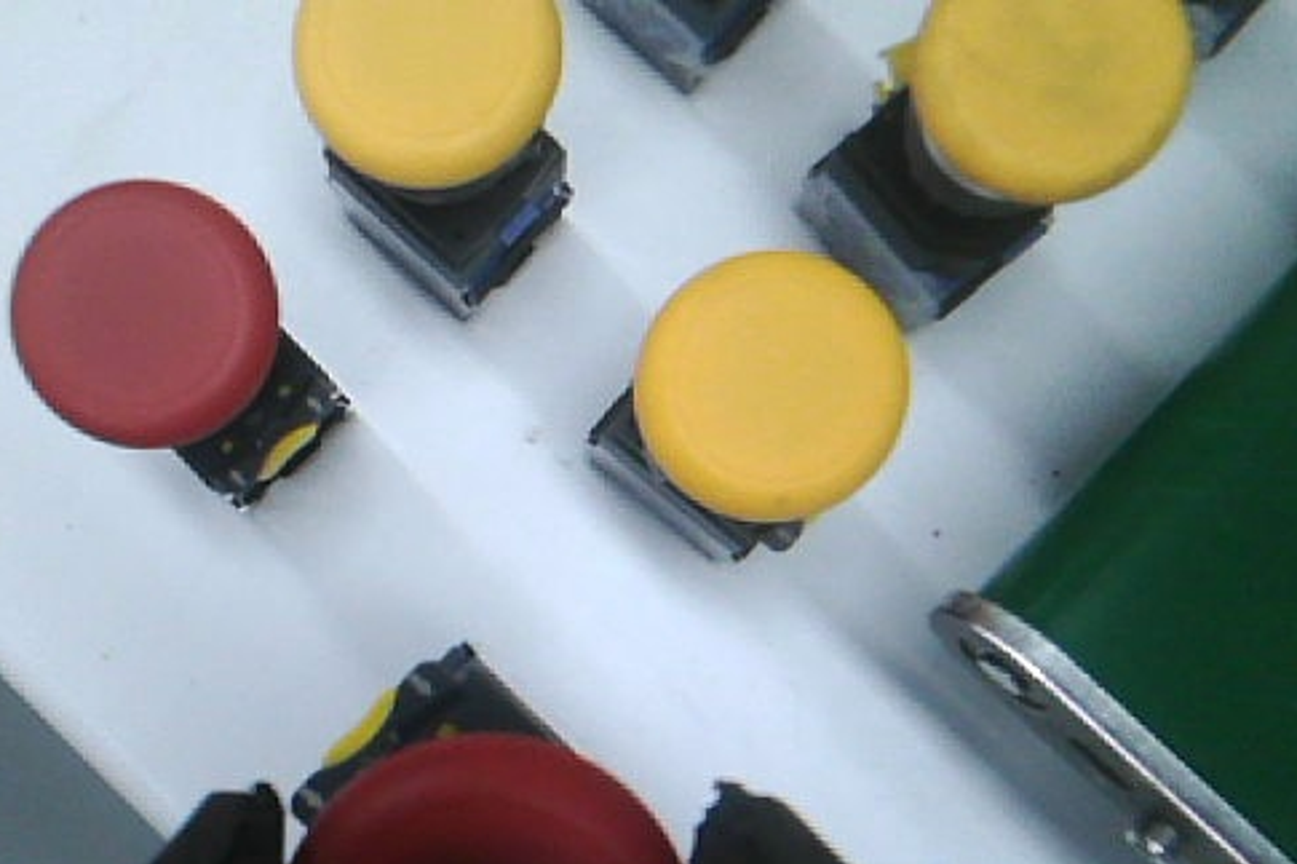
**Question:** If I stand where the camera is, which way do I move my hand to go from the round red mushroom-capped button at x=148, y=327 to the yellow-capped button at x=426, y=94, left or right?
**Answer:** right

**Question:** Which direction, right or left from the camera's perspective, does the round red mushroom-capped button at x=148, y=327 travel if someone pushes it directly toward the yellow-capped button at x=426, y=94?
**Answer:** right

